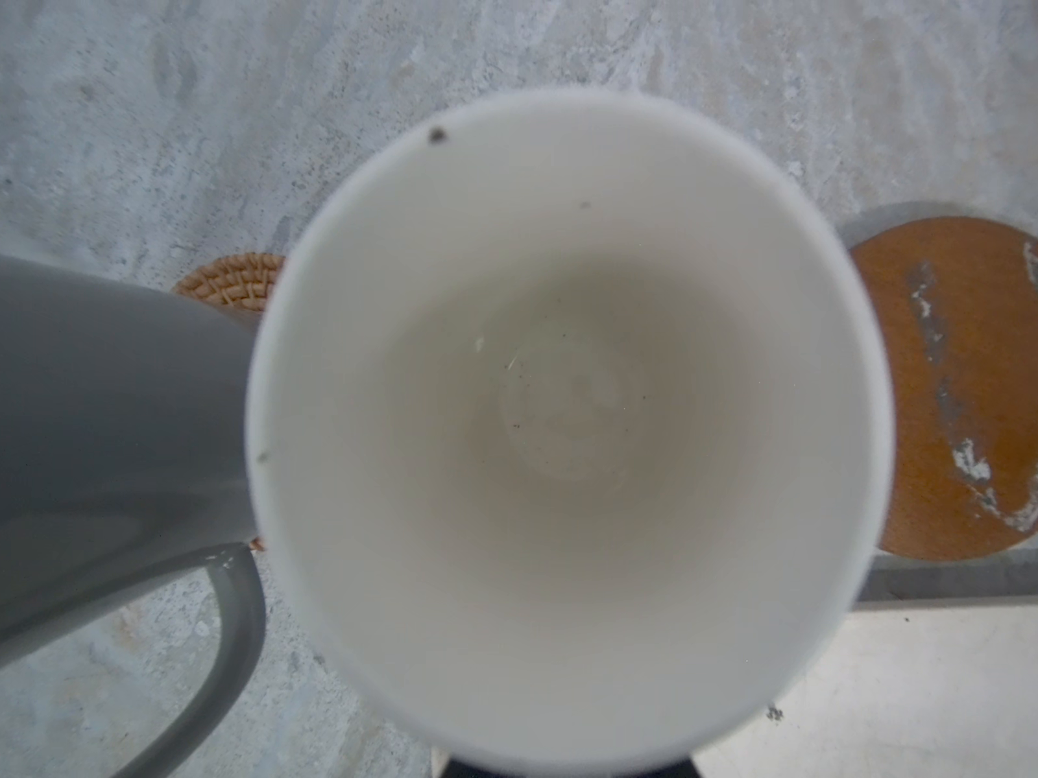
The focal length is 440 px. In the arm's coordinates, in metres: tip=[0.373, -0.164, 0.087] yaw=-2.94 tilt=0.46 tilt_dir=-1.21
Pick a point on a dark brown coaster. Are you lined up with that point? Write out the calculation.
Dark brown coaster: pixel (997, 333)
Going straight down, the gripper lands at: (572, 538)
Offset right in the picture ~ 0.142 m
Offset up in the picture ~ 0.071 m
Picture right, in the arm's axes = (cos(yaw), sin(yaw)) = (cos(-2.94), sin(-2.94)) = (-0.980, -0.200)
Picture up, in the arm's axes = (-sin(yaw), cos(yaw)) = (0.200, -0.980)
Move = offset right * picture right + offset up * picture up = 0.142 * (-0.980, -0.200) + 0.071 * (0.200, -0.980) = (-0.125, -0.098) m
Target = tip + move = (0.373, -0.164) + (-0.125, -0.098) = (0.248, -0.262) m
Length of the move = sqrt((-0.125)**2 + (-0.098)**2) = 0.159 m
Lined up (within 0.02 m)? 0.159 >= 0.02, so no
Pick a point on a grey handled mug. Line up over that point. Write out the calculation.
Grey handled mug: pixel (98, 384)
Going straight down, the gripper lands at: (572, 538)
Offset right in the picture ~ -0.085 m
Offset up in the picture ~ 0.054 m
Picture right, in the arm's axes = (cos(yaw), sin(yaw)) = (cos(-2.94), sin(-2.94)) = (-0.980, -0.200)
Picture up, in the arm's axes = (-sin(yaw), cos(yaw)) = (0.200, -0.980)
Move = offset right * picture right + offset up * picture up = -0.085 * (-0.980, -0.200) + 0.054 * (0.200, -0.980) = (0.094, -0.036) m
Target = tip + move = (0.373, -0.164) + (0.094, -0.036) = (0.467, -0.200) m
Length of the move = sqrt(0.094**2 + (-0.036)**2) = 0.101 m
Lined up before the move (within 0.02 m)? 0.101 >= 0.02, so no
